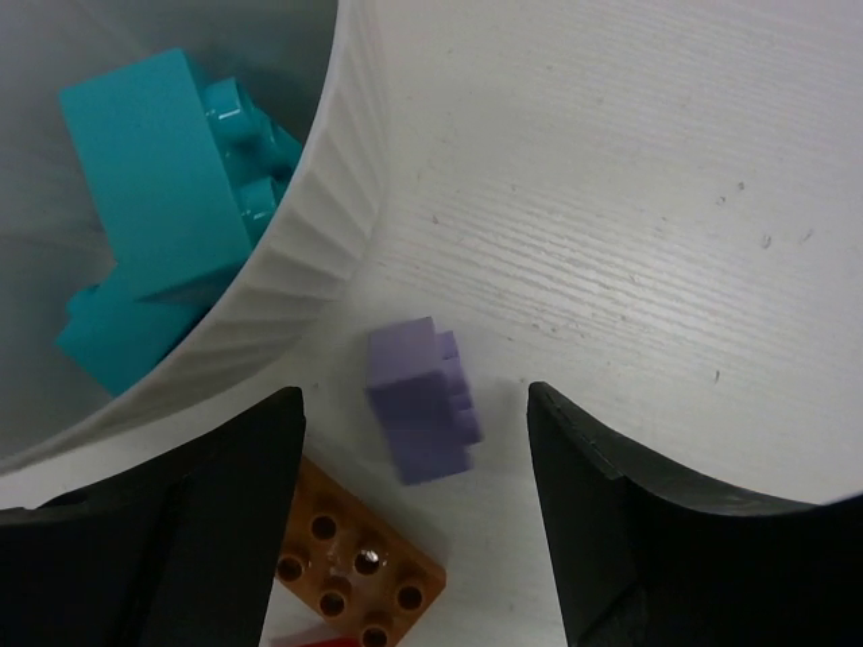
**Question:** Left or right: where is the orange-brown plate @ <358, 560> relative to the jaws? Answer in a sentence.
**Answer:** Relative to the end effector, the orange-brown plate @ <358, 560> falls on the left.

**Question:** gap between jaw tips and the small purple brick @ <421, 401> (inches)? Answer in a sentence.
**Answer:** The Euclidean distance from the gripper fingertips to the small purple brick @ <421, 401> is 0.2 inches.

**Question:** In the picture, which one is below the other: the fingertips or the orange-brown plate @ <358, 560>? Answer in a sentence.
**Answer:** The orange-brown plate @ <358, 560> appears below the fingertips in the picture.

